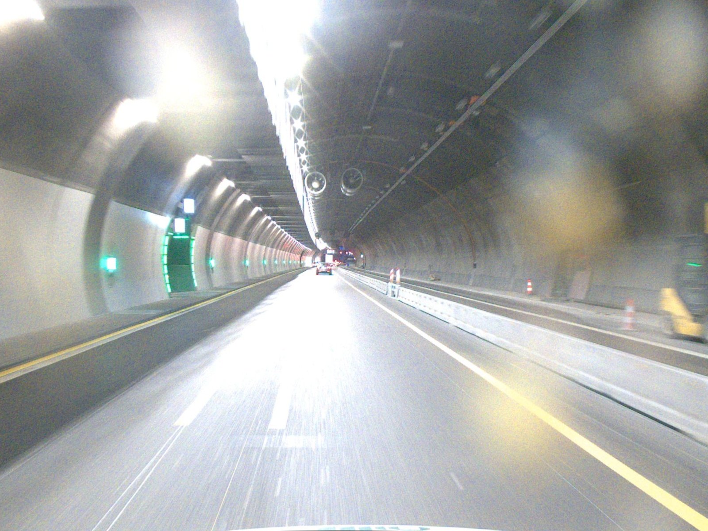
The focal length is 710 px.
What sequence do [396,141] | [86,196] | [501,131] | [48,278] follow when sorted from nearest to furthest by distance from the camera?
[48,278] → [86,196] → [501,131] → [396,141]

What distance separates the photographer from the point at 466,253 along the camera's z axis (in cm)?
5243

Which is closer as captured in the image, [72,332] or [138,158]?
[72,332]

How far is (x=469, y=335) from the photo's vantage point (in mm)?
15184

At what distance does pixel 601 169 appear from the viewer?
25.0m

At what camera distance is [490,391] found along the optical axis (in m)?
8.45

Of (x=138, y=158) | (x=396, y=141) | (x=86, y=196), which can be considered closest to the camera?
(x=86, y=196)

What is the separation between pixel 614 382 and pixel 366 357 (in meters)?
4.05

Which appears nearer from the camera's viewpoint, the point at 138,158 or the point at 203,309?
the point at 138,158

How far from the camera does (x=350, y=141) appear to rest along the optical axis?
41231 millimetres

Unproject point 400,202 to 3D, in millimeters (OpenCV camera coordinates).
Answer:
(4242, -5547, 65739)

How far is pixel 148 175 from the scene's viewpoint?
71.8 ft

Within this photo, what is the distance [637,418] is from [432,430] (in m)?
2.20

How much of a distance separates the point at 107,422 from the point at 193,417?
802mm

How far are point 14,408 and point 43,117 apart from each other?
7.65 metres

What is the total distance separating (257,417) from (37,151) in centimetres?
937

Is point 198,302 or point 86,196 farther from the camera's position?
point 198,302

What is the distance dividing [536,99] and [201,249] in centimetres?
1896

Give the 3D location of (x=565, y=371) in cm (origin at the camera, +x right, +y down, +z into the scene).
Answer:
(299, 143, 1021)

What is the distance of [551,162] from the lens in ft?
93.5

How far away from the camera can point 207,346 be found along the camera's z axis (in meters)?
12.4

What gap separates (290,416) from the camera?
702cm

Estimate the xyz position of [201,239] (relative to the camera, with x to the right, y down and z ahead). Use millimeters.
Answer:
(-7664, -1265, 35676)
